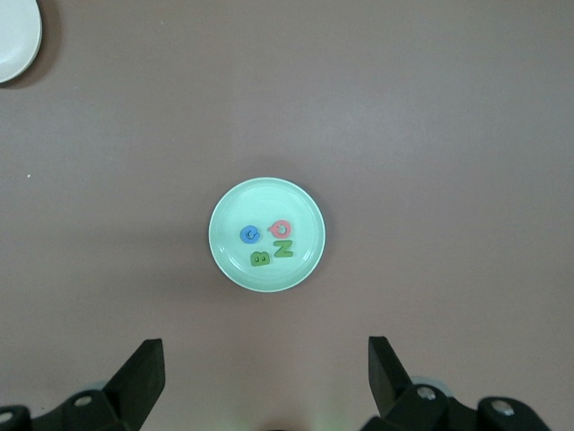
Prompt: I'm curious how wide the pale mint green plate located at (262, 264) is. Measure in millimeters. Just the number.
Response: 198

